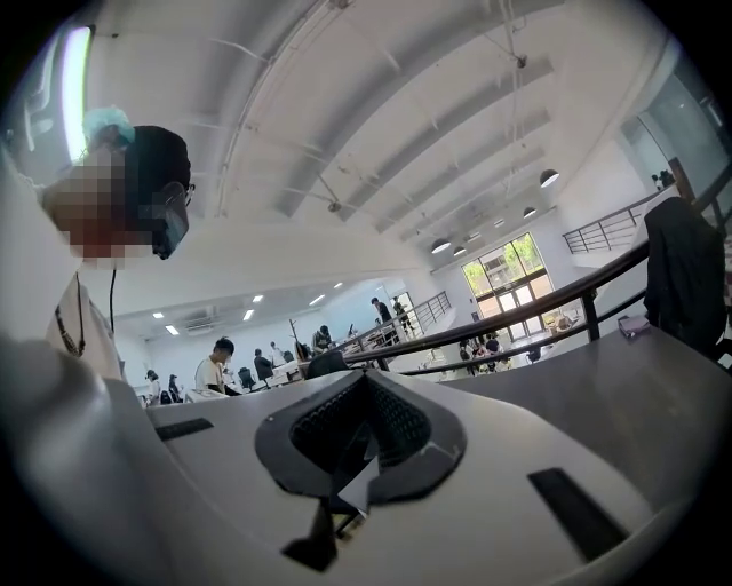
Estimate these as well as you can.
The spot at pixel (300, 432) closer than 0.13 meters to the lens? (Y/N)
Y.
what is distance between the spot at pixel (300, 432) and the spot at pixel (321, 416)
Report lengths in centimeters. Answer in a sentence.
The 3D distance between the spot at pixel (300, 432) and the spot at pixel (321, 416) comes to 1.4 centimeters.
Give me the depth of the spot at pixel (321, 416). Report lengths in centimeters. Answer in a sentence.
In camera coordinates, the spot at pixel (321, 416) has a depth of 7.3 centimeters.
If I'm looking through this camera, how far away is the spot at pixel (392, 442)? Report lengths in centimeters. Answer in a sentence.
The camera sees the spot at pixel (392, 442) at a depth of 7.5 centimeters.
